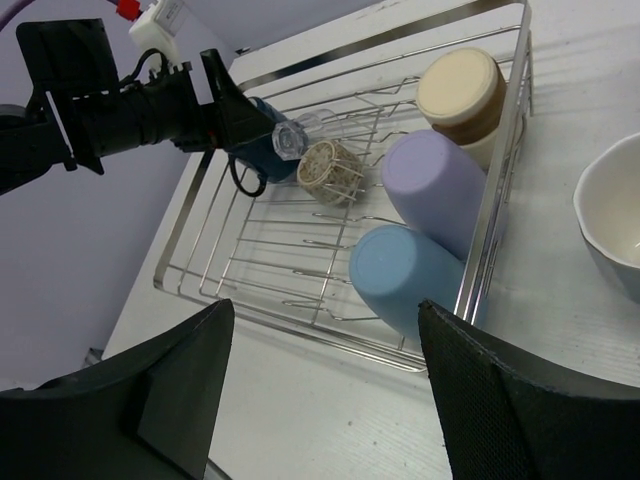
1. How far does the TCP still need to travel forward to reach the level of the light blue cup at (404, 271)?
I'd say 0.059 m.
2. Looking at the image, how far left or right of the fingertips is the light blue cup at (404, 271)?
I'd say 0.048 m to the right.
